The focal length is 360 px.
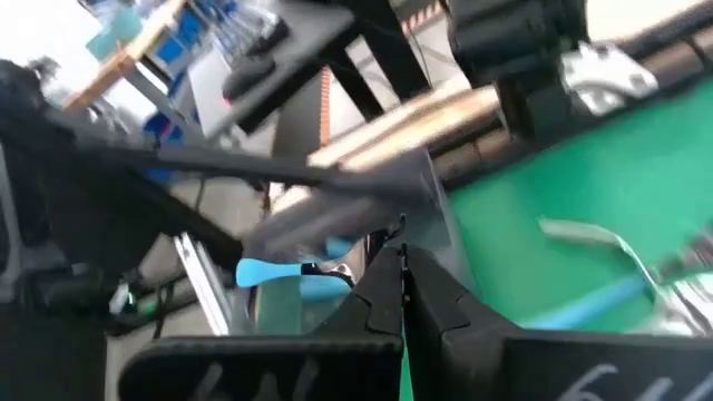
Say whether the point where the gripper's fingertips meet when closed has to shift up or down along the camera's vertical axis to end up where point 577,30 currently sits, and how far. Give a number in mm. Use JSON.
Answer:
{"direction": "up", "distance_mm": 141}

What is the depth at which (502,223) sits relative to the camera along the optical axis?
0.31 meters

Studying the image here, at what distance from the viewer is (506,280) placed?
0.28 metres

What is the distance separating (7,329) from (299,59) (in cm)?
57.4

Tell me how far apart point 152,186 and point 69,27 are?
3.28 metres

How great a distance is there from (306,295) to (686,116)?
0.36m

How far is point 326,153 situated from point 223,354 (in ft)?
1.52

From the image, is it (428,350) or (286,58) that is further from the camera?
(286,58)

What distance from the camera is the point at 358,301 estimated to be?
0.07 metres

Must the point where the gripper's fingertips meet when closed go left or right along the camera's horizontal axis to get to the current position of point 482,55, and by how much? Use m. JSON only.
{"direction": "right", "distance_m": 0.079}

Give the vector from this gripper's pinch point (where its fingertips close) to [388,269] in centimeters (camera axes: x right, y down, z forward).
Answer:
(-0.4, -0.3, -2.2)

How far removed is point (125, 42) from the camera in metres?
1.74

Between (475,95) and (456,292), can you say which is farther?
(475,95)

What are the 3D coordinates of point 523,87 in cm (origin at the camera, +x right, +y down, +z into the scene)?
(13.3, -9.5, 29.3)

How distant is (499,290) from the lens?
0.922 ft

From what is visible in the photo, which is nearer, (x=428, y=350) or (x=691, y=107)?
(x=428, y=350)

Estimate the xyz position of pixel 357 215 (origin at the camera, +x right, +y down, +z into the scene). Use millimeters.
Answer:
(-4, 13, 384)

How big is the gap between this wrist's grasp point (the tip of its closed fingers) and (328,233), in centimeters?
28.9

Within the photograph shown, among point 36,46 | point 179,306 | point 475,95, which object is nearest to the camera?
point 475,95

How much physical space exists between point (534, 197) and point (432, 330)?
0.919 ft

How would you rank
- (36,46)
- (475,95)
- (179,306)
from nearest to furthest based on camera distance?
(475,95) < (179,306) < (36,46)

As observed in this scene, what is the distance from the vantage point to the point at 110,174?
304 mm

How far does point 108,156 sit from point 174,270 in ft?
0.88

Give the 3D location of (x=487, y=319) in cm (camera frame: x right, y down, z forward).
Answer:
(2.2, 2.1, 6.4)

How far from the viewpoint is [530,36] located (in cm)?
24.9

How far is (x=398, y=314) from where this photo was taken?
6.6 centimetres

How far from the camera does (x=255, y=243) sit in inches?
15.79
